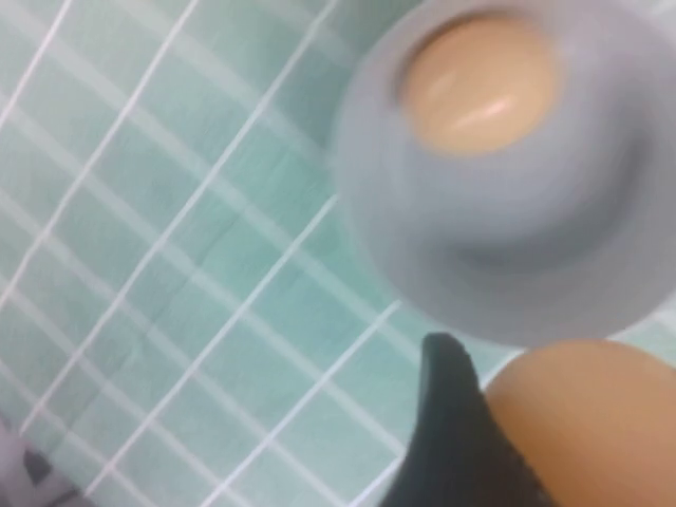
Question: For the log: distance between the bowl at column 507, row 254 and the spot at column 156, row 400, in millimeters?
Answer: The distance is about 181 mm.

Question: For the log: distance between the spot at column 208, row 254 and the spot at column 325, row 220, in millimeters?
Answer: The distance is about 58 mm.

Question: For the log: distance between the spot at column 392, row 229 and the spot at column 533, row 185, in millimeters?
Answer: The distance is about 57 mm.

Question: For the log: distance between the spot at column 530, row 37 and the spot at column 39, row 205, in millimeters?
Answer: The distance is about 235 mm.

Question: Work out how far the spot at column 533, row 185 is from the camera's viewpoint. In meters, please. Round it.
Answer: 0.24 m, roughly.

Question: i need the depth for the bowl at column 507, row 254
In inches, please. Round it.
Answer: Somewhere near 10 in.

